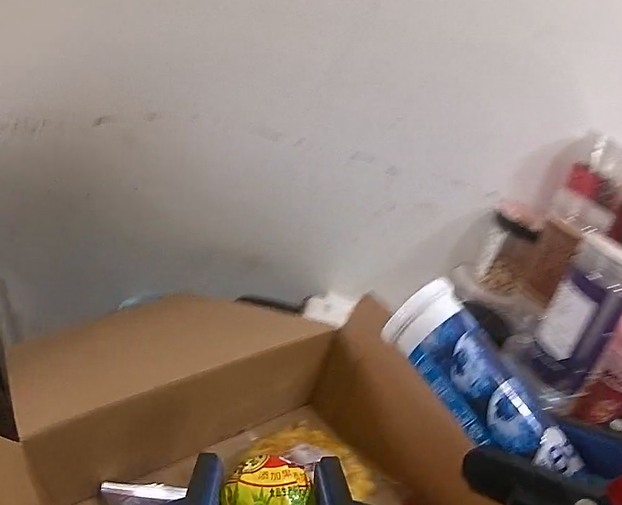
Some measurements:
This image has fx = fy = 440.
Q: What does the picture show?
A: A gripper is over an open brown cardboard box with a yellow, red and green package between its fingers, while a blue cylindrical container with a white lid and other jars and packages sit to the right by a pale wall.
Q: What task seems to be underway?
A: Picking or placing packaged items at a box
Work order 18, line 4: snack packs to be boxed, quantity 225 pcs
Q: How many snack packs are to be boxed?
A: 225 pcs
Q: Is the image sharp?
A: No, it is somewhat blurry, especially the items on the right.
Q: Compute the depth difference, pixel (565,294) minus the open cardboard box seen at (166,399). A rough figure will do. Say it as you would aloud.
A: fifty millimetres
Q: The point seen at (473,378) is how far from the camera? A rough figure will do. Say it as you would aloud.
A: one hundred thirty-five millimetres
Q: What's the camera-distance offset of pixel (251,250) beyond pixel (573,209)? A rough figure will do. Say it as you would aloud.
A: one hundred eighty-four millimetres
